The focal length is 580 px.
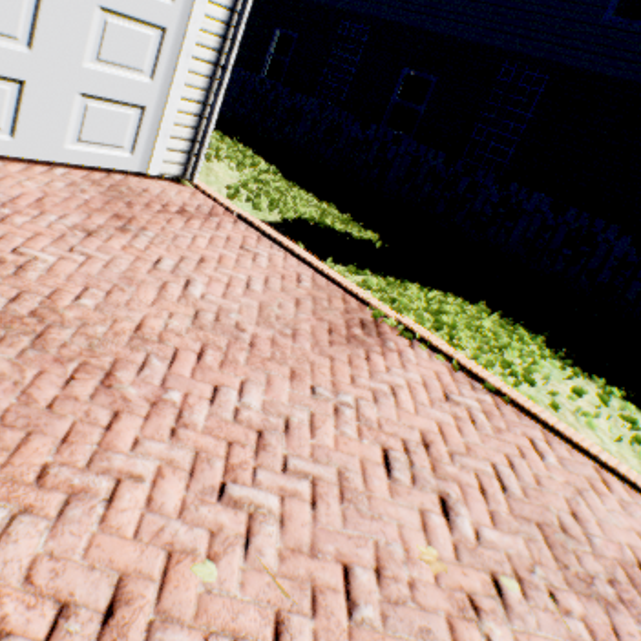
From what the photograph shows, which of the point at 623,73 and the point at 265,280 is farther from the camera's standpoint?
the point at 623,73

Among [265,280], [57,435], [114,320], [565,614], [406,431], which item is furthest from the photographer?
[265,280]

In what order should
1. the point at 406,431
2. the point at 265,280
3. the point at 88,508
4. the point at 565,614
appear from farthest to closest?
the point at 265,280, the point at 406,431, the point at 565,614, the point at 88,508

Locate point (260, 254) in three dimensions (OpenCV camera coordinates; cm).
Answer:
(-68, -74, 630)

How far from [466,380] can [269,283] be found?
78.6 inches

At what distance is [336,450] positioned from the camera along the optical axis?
3.78 meters

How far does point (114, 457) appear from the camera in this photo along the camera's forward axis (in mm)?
2942

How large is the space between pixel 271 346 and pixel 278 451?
1225 mm

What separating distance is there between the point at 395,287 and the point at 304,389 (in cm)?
286

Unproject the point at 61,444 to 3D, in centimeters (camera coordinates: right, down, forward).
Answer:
(-129, 60, 286)

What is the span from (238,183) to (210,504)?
6.10m

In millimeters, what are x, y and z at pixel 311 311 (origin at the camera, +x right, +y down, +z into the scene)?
(-112, -112, 5495)

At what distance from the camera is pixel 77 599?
2268 mm

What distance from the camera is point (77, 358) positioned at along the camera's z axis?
11.4ft

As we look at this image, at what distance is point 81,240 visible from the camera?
4895 millimetres

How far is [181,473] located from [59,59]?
15.6 feet

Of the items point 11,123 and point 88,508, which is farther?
point 11,123

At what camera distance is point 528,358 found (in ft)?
21.5

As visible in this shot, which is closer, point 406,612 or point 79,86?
point 406,612

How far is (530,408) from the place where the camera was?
5.32m

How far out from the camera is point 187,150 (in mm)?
7275

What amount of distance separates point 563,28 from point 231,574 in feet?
41.9

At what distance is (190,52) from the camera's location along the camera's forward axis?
653cm
